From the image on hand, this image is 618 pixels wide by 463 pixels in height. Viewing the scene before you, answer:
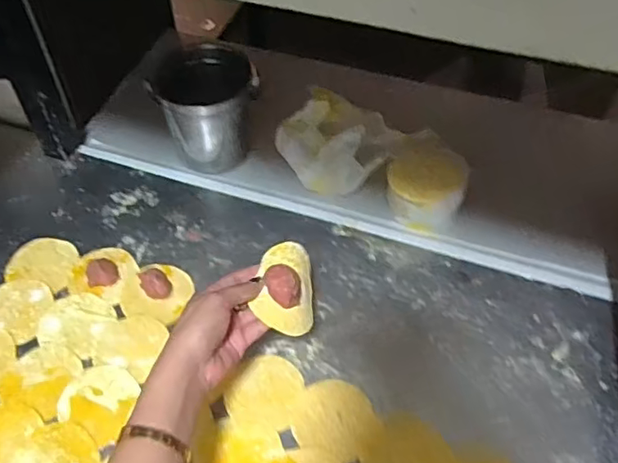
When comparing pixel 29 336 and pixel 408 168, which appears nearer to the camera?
pixel 29 336

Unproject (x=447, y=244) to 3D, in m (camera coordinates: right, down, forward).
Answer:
(0.179, 0.016, 0.723)

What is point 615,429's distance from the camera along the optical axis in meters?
0.563

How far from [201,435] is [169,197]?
0.324 meters

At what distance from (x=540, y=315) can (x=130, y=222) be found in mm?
513

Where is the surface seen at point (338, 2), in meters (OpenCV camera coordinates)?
(0.028, -0.222, 0.540)

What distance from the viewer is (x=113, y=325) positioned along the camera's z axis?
62.0 cm

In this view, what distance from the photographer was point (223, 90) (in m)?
0.715

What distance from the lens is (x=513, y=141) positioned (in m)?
0.813

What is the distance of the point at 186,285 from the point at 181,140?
0.693 ft

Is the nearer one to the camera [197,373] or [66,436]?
[197,373]

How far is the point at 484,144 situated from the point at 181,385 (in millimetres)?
579

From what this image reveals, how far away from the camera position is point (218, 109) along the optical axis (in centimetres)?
71.8

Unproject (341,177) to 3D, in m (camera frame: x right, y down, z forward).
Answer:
(0.043, -0.071, 0.733)

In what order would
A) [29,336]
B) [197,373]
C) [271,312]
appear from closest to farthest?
[197,373] → [271,312] → [29,336]

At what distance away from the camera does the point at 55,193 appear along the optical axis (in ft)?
2.399

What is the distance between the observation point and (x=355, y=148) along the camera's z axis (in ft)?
2.363

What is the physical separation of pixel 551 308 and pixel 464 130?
0.291 meters

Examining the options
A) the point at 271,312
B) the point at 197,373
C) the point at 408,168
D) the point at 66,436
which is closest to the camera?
the point at 197,373

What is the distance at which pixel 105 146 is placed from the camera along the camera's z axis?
2.639 ft

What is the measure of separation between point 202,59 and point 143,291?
0.313 m

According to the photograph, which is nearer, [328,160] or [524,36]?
[524,36]

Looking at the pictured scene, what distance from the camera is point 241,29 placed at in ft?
4.501
